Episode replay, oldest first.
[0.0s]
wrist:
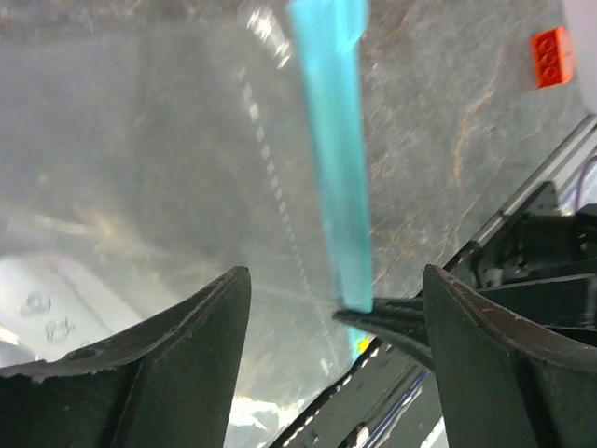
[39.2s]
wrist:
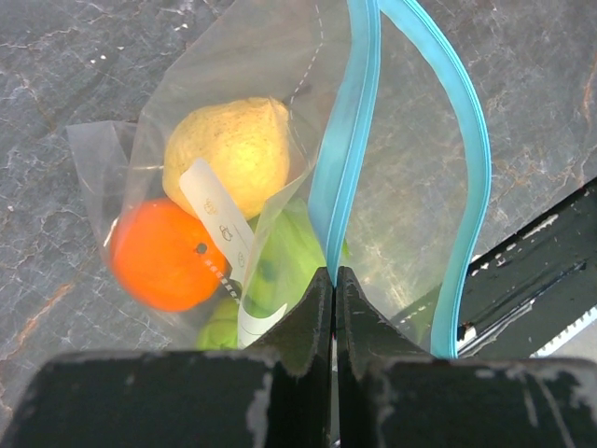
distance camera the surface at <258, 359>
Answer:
35 mm
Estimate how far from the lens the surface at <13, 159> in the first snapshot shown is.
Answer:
200 mm
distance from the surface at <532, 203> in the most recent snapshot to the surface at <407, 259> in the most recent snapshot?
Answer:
142 mm
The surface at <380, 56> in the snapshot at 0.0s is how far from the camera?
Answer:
327 mm
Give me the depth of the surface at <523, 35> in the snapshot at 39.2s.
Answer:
352 mm
